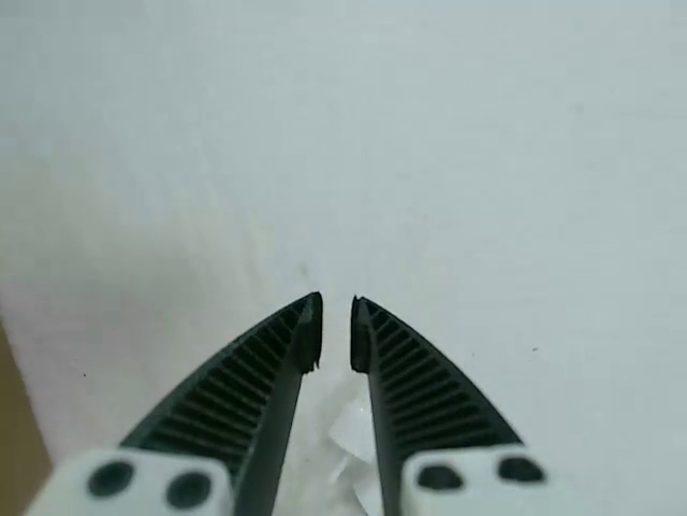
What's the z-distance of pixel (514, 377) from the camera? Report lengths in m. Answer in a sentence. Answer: The estimated depth of pixel (514, 377) from the camera is 0.238 m.
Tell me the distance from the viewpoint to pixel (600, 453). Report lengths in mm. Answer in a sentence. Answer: From the viewpoint of this photo, pixel (600, 453) is 236 mm away.
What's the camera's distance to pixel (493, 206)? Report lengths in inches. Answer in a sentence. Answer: Pixel (493, 206) appears at a camera distance of 10.0 in.
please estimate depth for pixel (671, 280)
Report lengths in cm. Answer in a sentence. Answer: The depth of pixel (671, 280) is 25.3 cm.
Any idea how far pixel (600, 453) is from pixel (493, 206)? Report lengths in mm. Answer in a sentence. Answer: The segment joining pixel (600, 453) and pixel (493, 206) has a length of 131 mm.
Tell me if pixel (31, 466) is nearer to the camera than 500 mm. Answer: yes
